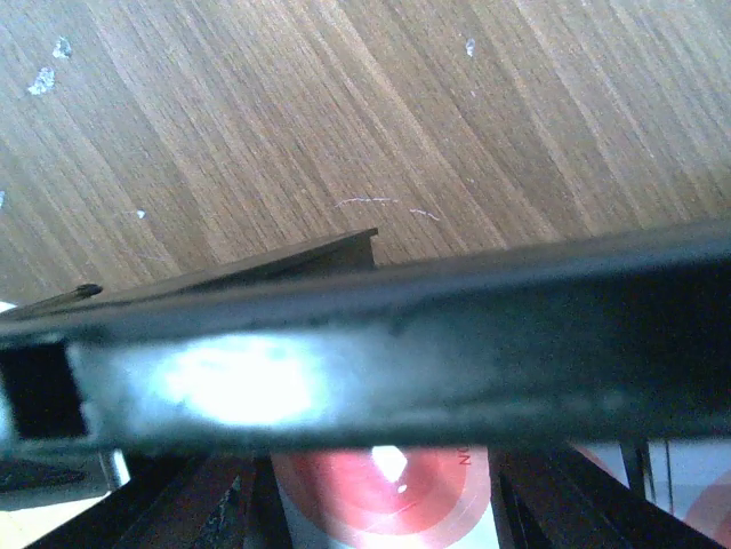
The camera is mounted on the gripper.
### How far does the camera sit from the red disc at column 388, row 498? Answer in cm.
10.8 centimetres.

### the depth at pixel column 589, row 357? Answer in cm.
It's about 2.8 centimetres away.

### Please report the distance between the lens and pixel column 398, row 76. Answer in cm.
Maybe 9.6 centimetres.

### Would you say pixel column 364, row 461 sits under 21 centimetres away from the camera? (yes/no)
yes

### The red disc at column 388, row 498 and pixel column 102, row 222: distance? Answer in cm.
Estimated: 10.5 centimetres.

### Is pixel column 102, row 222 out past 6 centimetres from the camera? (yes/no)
yes

